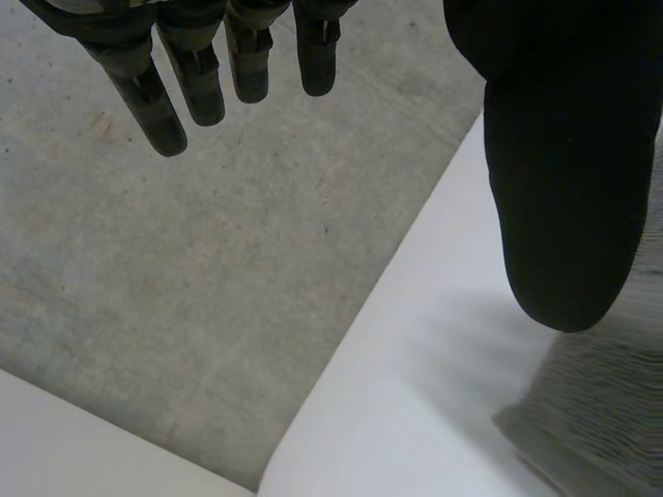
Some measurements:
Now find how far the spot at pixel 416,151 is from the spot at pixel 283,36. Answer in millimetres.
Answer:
237 millimeters
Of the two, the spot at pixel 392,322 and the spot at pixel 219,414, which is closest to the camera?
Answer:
the spot at pixel 392,322
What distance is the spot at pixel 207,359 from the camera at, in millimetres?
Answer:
543 millimeters
